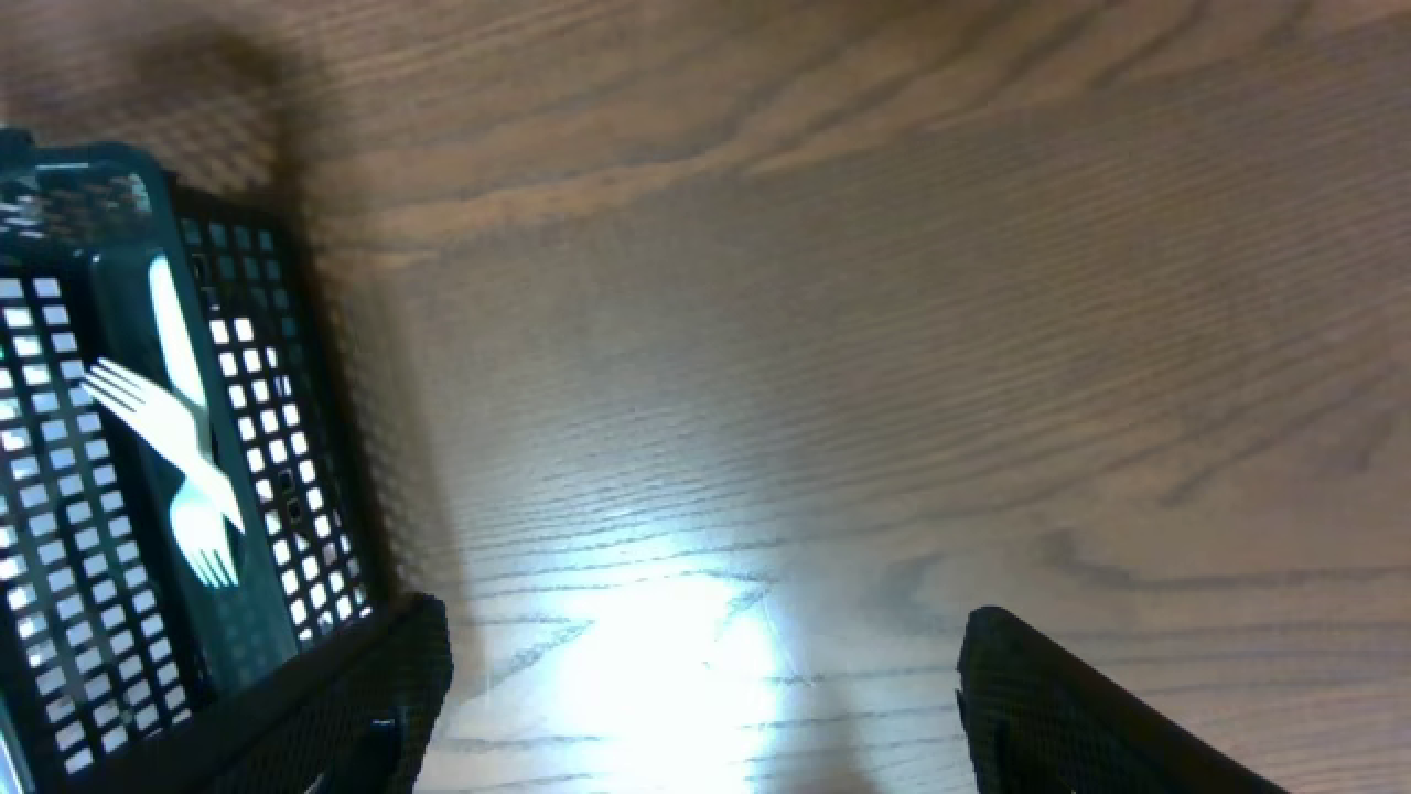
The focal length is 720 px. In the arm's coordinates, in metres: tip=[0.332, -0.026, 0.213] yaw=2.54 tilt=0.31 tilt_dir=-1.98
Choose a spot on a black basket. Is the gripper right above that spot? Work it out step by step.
Black basket: pixel (128, 647)
Spot straight below the gripper: (733, 411)
Error right in the image ≈ -0.269 m
Error up in the image ≈ -0.106 m
Image right, in the arm's axes = (cos(yaw), sin(yaw)) = (cos(2.54), sin(2.54)) = (-0.824, 0.566)
Image up, in the arm's axes = (-sin(yaw), cos(yaw)) = (-0.566, -0.824)
Move = error right · image right + error up · image up = -0.269 · (-0.824, 0.566) + (-0.106) · (-0.566, -0.824) = (0.282, -0.065) m
Goal = tip + move = (0.332, -0.026) + (0.282, -0.065) = (0.614, -0.091) m
Distance to move = √(0.282² + (-0.065)²) = 0.289 m
Lined up (within 0.02 m)? 0.289 ≥ 0.02, so no
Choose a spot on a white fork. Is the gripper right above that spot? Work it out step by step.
White fork: pixel (159, 417)
Spot straight below the gripper: (733, 411)
Error right in the image ≈ -0.259 m
Error up in the image ≈ -0.004 m
Image right, in the arm's axes = (cos(yaw), sin(yaw)) = (cos(2.54), sin(2.54)) = (-0.824, 0.566)
Image up, in the arm's axes = (-sin(yaw), cos(yaw)) = (-0.566, -0.824)
Move = error right · image right + error up · image up = -0.259 · (-0.824, 0.566) + (-0.004) · (-0.566, -0.824) = (0.216, -0.143) m
Goal = tip + move = (0.332, -0.026) + (0.216, -0.143) = (0.548, -0.169) m
Distance to move = √(0.216² + (-0.143)²) = 0.259 m
Lined up (within 0.02 m)? 0.259 ≥ 0.02, so no
